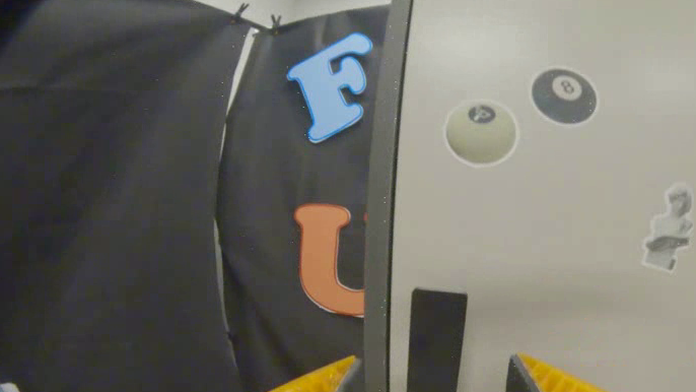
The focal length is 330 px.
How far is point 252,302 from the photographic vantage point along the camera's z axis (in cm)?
84.8

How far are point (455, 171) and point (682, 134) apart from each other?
0.534ft

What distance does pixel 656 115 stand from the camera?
0.433 feet

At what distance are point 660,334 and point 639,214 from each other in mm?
96

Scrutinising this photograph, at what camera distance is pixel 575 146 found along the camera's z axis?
6.20 inches

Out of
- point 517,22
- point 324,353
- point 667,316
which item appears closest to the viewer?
point 667,316

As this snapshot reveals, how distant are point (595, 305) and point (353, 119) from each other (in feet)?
2.420

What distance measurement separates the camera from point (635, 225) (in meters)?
0.136

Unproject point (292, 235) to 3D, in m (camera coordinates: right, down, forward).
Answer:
(-0.143, 0.110, 0.823)

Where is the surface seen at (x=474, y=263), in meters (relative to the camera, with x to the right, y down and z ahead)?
(0.073, 0.045, 0.177)

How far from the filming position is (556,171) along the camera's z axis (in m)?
0.162

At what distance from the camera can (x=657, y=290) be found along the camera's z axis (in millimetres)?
122

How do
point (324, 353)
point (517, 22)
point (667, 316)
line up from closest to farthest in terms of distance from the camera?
point (667, 316) → point (517, 22) → point (324, 353)

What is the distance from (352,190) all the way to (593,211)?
2.099 feet

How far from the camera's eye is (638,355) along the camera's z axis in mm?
119

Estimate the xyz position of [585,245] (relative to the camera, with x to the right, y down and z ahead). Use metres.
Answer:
(0.135, 0.030, 0.149)

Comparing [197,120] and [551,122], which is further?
[197,120]

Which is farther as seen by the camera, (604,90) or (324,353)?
(324,353)

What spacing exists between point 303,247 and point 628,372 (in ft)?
2.443

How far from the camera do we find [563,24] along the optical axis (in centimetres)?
16.4

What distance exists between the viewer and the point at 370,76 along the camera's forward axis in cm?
80.7

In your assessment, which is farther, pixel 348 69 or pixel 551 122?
pixel 348 69

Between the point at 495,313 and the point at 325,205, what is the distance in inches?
25.54
